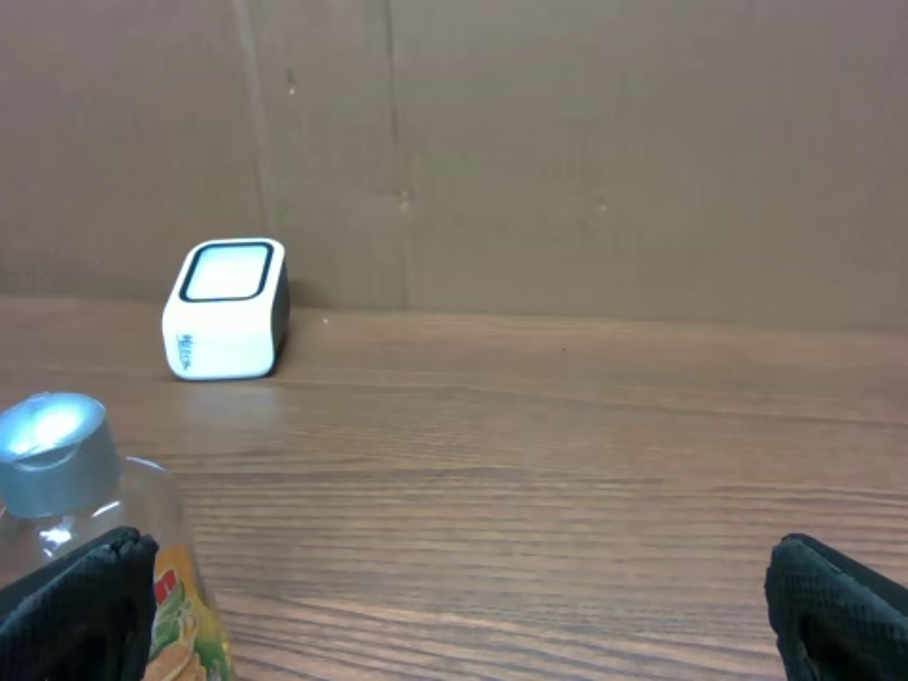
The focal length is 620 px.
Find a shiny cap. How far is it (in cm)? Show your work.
Pixel: (50, 454)
Edges: (31, 398), (69, 511)
Span in the image = √((69 - 31)² + (511 - 398)²) = 119 px
Actual span ≈ 3.6 cm
Depth = focal length · actual span / span in the image = 620 · 3.6 / 119 = 18.8 cm
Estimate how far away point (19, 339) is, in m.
0.607
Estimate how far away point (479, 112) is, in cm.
56.4
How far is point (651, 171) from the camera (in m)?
0.563
